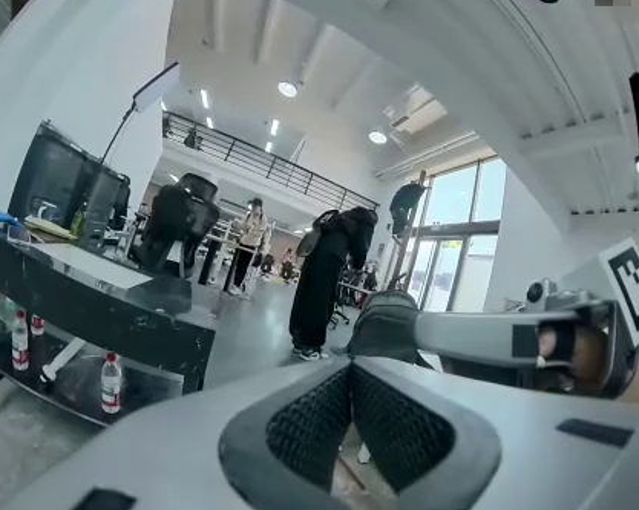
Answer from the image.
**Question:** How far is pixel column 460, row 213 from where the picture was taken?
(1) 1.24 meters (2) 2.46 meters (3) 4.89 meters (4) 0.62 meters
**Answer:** 3

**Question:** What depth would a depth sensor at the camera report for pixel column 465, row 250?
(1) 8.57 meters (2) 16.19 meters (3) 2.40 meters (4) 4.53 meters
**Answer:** 4

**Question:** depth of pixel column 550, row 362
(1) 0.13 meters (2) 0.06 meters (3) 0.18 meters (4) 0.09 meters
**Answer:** 4

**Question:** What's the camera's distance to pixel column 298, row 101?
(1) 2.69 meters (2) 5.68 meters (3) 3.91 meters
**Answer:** 2

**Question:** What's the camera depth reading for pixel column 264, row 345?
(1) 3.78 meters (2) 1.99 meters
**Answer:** 2

